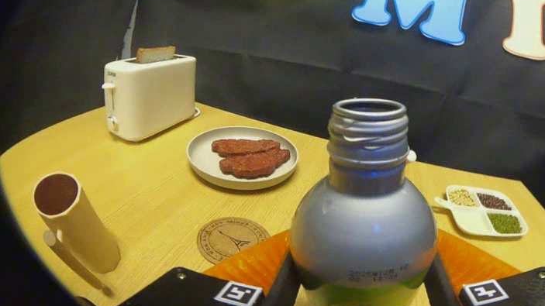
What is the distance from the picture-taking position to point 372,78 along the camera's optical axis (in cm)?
55.9

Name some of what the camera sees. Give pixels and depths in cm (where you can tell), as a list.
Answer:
- wooden table (149, 202)
- tall cream cup (76, 223)
- plate (243, 156): 42.0 cm
- white toaster (149, 96): 45.1 cm
- silver bottle (362, 219): 8.2 cm
- round cork coaster (231, 238): 25.7 cm

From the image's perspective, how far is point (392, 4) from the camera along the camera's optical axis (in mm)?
468

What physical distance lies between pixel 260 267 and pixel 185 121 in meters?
0.54

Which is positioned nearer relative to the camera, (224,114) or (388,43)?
(388,43)

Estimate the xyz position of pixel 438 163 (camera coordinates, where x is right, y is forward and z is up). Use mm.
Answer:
(436, 574, -41)

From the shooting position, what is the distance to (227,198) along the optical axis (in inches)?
12.73

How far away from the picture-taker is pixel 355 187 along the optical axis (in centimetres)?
8.5

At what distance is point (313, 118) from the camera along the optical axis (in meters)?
0.65

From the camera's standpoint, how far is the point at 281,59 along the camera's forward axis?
61.9 centimetres

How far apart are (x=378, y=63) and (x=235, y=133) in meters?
0.39

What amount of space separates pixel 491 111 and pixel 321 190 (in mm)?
661

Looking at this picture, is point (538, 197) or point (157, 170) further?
point (538, 197)

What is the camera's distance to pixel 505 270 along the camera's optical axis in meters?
0.06

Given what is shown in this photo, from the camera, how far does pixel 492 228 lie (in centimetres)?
26.7

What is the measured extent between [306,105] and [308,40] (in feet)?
0.64

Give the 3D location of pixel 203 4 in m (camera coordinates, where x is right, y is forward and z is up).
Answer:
(-0.261, 0.641, 0.492)
